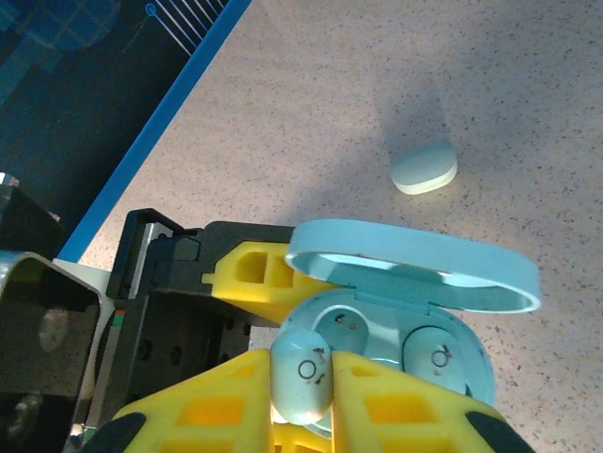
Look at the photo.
Find the depth of the earbud at (x=301, y=371).
=> It's 8.4 cm away.
For this image, determine the depth of the spot at (x=485, y=170).
=> Maybe 35.0 cm.
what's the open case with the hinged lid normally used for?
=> it's used to store and charge wireless earbuds.
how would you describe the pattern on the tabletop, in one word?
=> speckled
camera distance: the spot at (x=478, y=9) less than the spot at (x=320, y=326)? Write 1 for yes and 0 for no.
=> 0
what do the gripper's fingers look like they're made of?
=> yellow plastic
